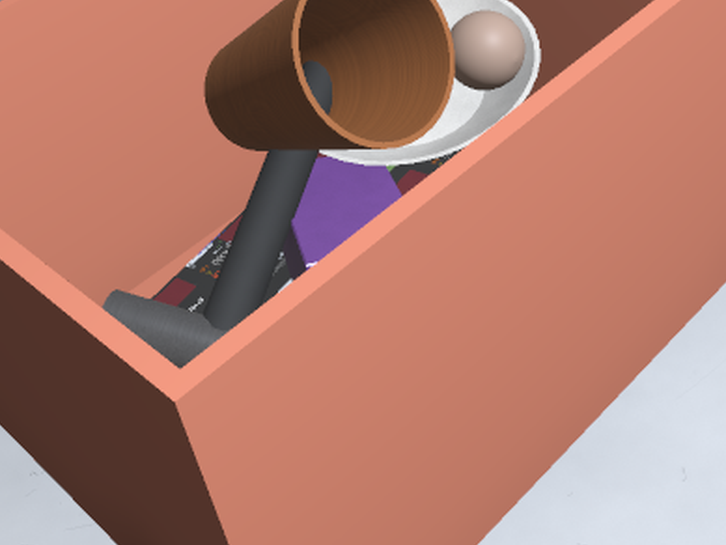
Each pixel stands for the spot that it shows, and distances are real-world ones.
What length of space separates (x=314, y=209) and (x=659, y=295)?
0.620 ft

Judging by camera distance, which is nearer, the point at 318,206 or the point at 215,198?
the point at 318,206

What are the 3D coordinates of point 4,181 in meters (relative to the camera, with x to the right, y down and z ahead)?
(-0.202, -0.051, 0.588)

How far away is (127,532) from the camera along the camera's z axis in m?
0.513

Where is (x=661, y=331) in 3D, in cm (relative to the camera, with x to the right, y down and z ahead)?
(16.2, 3.1, 59.0)

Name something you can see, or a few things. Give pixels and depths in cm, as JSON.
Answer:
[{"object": "ball", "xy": [488, 49], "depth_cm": 54.5}, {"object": "cup", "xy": [359, 51], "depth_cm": 52.7}]

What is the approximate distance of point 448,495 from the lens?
48.5cm

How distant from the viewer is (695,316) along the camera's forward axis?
616 mm

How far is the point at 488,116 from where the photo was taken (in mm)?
563

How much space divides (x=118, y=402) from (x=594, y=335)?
0.251 metres

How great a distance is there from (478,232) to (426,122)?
0.086m

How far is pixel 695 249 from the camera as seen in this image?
577 mm

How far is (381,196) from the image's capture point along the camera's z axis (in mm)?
539

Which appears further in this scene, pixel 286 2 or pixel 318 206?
pixel 318 206

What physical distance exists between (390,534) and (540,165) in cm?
16.9

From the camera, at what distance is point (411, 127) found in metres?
0.481

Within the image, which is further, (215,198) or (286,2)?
(215,198)

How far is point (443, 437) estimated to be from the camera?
1.506 feet
